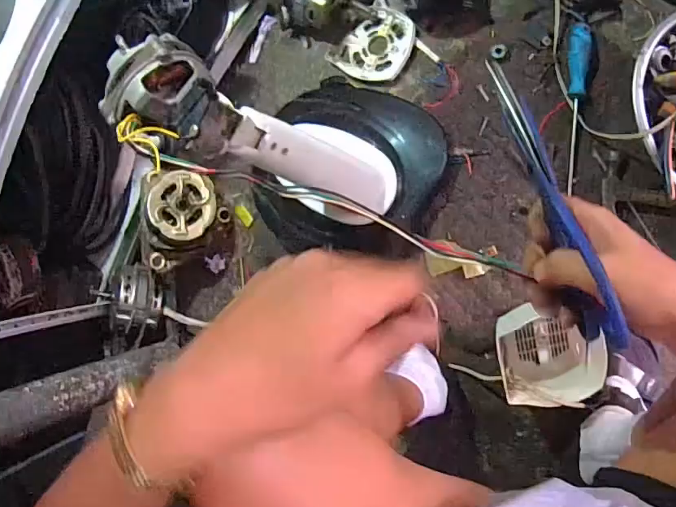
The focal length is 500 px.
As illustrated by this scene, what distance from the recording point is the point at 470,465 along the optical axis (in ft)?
2.311

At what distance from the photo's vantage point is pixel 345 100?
742mm

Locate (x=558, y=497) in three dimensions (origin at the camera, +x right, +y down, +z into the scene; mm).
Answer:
(158, 185, 319)

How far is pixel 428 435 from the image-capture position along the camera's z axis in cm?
74.1

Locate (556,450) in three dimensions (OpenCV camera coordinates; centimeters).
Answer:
(30.5, 28.6, 63.5)

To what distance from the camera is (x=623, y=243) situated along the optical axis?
10.18 inches

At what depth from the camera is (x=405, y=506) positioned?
353 millimetres

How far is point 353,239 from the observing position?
690 mm

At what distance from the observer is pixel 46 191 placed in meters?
0.665

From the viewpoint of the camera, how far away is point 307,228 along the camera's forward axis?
734mm

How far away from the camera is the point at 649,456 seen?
0.390m

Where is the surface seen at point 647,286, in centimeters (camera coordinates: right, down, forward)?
(17.2, 1.7, 24.4)
